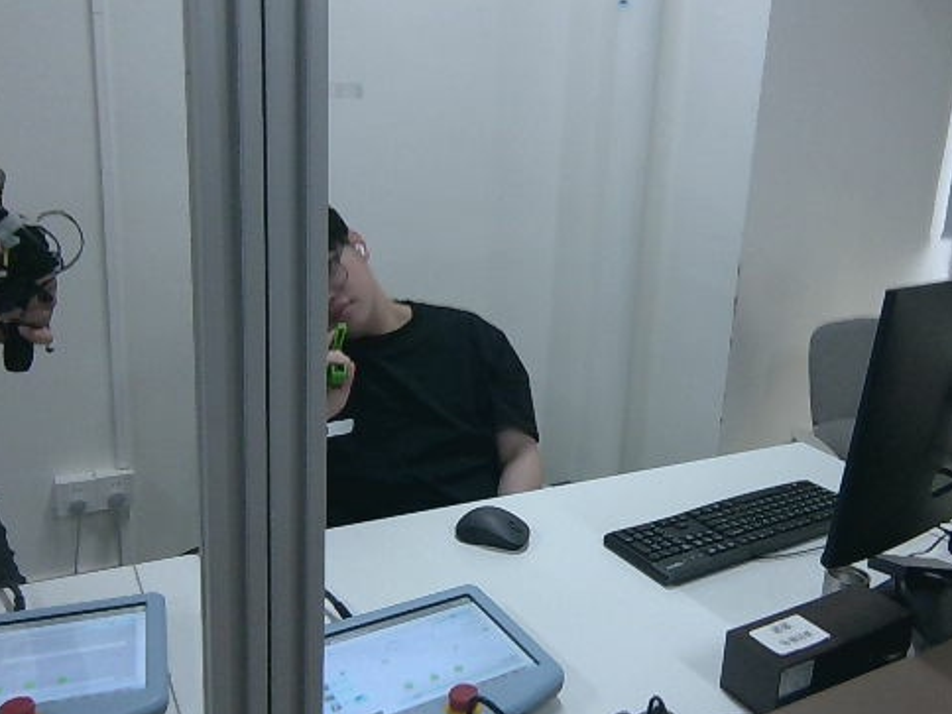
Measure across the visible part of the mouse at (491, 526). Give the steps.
True span: about 10.1 cm
Opposite edges: (458, 520), (528, 533)
Span in the image = sqrt((528 - 458)^2 + (533 - 520)^2) = 71 px
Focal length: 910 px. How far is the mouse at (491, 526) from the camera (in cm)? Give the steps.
Depth = focal length * true span / span in the image = 910 * 10.1 / 71 = 129.5 cm
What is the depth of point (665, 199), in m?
2.522
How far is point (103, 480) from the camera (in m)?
2.250
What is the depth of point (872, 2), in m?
2.392
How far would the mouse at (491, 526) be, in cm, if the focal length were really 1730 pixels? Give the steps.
Depth = focal length * true span / span in the image = 1730 * 10.1 / 71 = 246.1 cm
